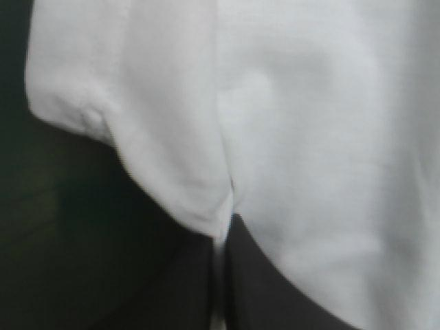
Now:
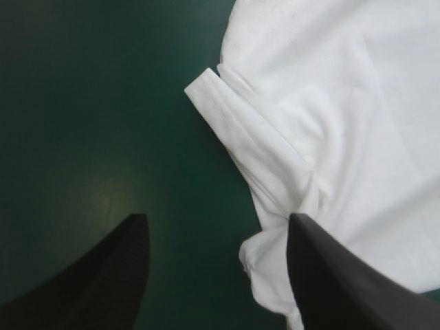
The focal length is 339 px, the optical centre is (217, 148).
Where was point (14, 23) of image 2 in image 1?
out of view
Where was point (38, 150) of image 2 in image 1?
out of view
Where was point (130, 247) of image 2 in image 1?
on the gripper
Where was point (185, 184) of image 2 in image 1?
out of view
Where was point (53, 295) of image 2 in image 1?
on the gripper
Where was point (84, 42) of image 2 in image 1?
out of view
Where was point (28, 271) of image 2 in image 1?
out of view
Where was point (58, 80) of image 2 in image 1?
out of view
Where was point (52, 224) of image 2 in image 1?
out of view
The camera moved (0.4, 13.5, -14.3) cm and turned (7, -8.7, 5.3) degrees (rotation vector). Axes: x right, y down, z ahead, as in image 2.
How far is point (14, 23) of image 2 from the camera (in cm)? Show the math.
Same point in image 1: out of view, so can't triangulate
Depth by eye ≈ 27.2 cm
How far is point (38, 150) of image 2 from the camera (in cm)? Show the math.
Same point in image 1: out of view, so can't triangulate
Depth by eye ≈ 27.5 cm
